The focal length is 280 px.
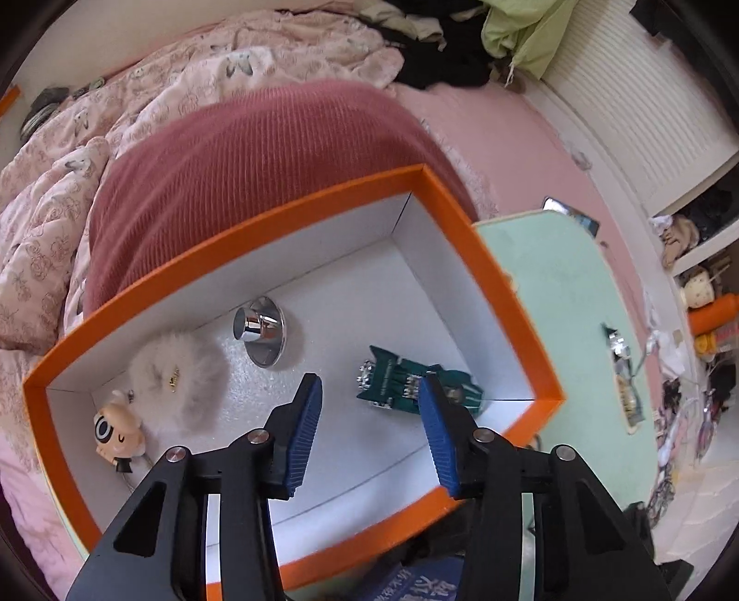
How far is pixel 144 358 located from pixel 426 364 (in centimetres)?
15.5

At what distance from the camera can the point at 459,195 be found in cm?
19.7

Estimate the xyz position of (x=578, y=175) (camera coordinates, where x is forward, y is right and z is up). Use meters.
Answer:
(0.561, 0.582, 0.371)

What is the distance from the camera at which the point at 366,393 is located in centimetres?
14.3

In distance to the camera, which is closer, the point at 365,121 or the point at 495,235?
the point at 365,121

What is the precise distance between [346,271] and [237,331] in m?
0.071

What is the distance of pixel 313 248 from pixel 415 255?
2.36 inches

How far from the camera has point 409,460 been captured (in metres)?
0.139

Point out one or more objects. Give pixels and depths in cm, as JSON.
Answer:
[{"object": "orange box", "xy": [501, 295], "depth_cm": 11.1}, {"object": "white fur pompom", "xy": [178, 379], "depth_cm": 11.1}, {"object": "green circuit board", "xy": [397, 384], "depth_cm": 14.6}, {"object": "chrome knob", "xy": [259, 331], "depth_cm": 13.5}]

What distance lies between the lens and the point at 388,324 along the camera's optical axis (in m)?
0.163

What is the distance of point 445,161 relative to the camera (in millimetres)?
195

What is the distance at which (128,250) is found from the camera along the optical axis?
0.427 feet

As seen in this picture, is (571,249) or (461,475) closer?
(461,475)

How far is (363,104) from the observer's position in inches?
6.44

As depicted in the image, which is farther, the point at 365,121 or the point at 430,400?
the point at 365,121

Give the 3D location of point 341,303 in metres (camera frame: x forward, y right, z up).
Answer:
(0.161, -0.015, 0.003)

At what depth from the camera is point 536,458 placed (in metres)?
0.066

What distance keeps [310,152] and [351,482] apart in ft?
0.605
